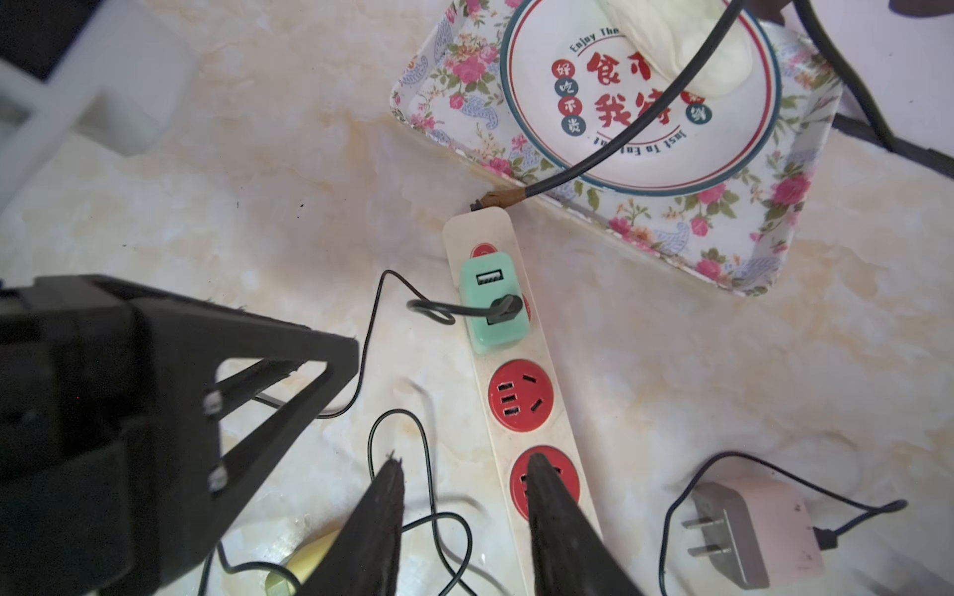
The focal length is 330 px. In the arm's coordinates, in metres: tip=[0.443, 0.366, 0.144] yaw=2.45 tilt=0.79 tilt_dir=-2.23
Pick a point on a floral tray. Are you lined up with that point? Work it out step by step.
Floral tray: at (720, 232)
Where the gripper would land, going straight down: (473, 438)
Gap right in the picture ≈ 0.178 m
Gap up in the picture ≈ 0.130 m
Picture right, in the arm's axes = (cos(yaw), sin(yaw)) = (cos(2.45), sin(2.45)) = (-0.770, 0.638)
Picture up, in the arm's axes = (-sin(yaw), cos(yaw)) = (-0.638, -0.770)
Move = gap right · picture right + gap up · picture up = 0.178 · (-0.770, 0.638) + 0.130 · (-0.638, -0.770) = (-0.220, 0.013) m
New position = tip + move = (0.443, 0.366) + (-0.220, 0.013) = (0.223, 0.379) m
Length of the move = √((-0.220)² + 0.013²) = 0.220 m
Lined up (within 0.02 m)? 0.220 ≥ 0.02, so no
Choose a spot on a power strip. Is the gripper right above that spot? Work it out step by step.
Power strip: at (515, 371)
Where the gripper would land, going straight down: (473, 438)
Gap right in the picture ≈ 0.024 m
Gap up in the picture ≈ 0.037 m
Picture right, in the arm's axes = (cos(yaw), sin(yaw)) = (cos(2.45), sin(2.45)) = (-0.770, 0.638)
Picture up, in the arm's axes = (-sin(yaw), cos(yaw)) = (-0.638, -0.770)
Move = gap right · picture right + gap up · picture up = 0.024 · (-0.770, 0.638) + 0.037 · (-0.638, -0.770) = (-0.042, -0.013) m
New position = tip + move = (0.443, 0.366) + (-0.042, -0.013) = (0.401, 0.353) m
Length of the move = √((-0.042)² + (-0.013)²) = 0.044 m
Lined up (within 0.02 m)? 0.044 ≥ 0.02, so no
